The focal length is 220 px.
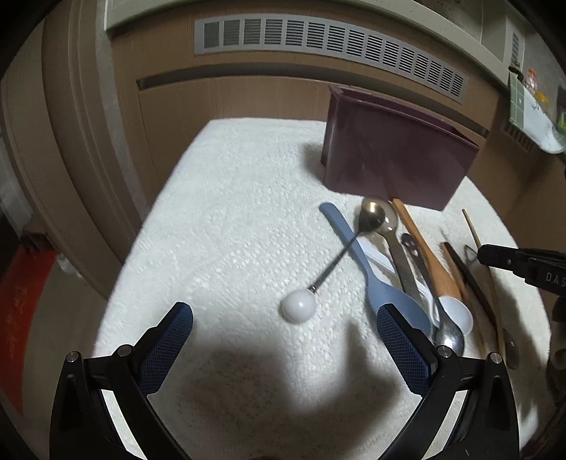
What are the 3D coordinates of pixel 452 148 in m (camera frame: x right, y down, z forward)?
(0.182, -0.098, 0.167)

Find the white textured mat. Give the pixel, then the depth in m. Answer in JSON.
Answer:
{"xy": [230, 212], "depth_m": 0.198}

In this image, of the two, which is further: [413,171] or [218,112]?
[218,112]

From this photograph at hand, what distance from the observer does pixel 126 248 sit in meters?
0.48

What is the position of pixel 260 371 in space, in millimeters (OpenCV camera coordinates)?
(-14, 79, 112)

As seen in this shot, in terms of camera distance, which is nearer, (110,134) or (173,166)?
(110,134)

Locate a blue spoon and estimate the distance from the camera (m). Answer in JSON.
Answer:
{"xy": [357, 255], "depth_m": 0.172}

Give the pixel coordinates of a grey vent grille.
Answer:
(329, 46)

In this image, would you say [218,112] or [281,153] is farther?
[218,112]

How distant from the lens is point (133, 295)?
0.13 meters

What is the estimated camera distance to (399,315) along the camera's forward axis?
91mm

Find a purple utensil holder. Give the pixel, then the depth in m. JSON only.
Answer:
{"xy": [396, 152], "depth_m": 0.186}

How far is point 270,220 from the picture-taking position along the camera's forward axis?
0.20m

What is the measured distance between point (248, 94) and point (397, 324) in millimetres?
433

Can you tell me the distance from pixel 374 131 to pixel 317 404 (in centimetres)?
22.0

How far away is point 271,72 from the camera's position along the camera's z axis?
12.69 inches

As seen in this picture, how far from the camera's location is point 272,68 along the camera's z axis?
0.32 meters

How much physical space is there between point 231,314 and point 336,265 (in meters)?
0.09

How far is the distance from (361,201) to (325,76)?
290mm

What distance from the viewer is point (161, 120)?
1.207 feet

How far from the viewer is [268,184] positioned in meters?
0.23
